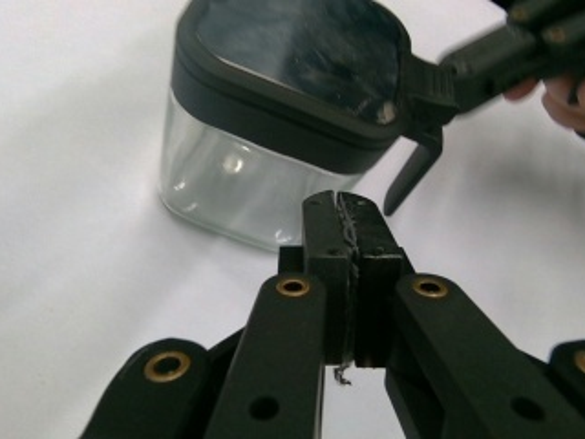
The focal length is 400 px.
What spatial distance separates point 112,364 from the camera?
138 millimetres

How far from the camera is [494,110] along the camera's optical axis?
31.3 cm

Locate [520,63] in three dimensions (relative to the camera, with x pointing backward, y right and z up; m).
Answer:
(-0.156, 0.090, 0.062)

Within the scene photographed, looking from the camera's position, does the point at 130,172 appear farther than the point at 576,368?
Yes

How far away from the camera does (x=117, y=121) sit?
188mm

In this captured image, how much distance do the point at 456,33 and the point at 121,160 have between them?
319mm

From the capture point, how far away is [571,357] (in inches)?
2.21

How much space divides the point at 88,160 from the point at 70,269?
0.168ft

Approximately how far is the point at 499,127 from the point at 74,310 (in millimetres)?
307

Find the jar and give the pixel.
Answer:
(245, 178)

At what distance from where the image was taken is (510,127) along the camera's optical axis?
310mm

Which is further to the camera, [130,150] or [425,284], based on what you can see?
[130,150]

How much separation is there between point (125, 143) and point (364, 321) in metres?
0.150

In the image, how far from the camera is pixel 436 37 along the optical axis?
0.338 meters

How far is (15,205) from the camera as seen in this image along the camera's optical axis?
0.153 m

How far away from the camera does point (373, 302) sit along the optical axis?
0.252 ft

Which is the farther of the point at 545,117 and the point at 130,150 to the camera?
the point at 545,117

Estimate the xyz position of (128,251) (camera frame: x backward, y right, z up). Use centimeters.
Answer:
(-15.9, -6.6, -1.3)
